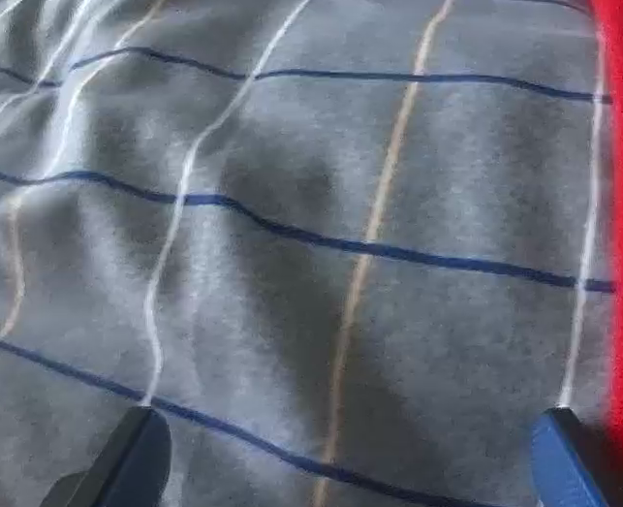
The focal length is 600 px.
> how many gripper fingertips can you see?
there are two gripper fingertips in view.
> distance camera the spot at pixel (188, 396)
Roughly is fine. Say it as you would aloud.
Thirteen centimetres
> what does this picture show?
a rumpled grey fabric with blue, white and tan lines crossing it, with two gripper fingertips at the bottom and a strip of red along the right edge.
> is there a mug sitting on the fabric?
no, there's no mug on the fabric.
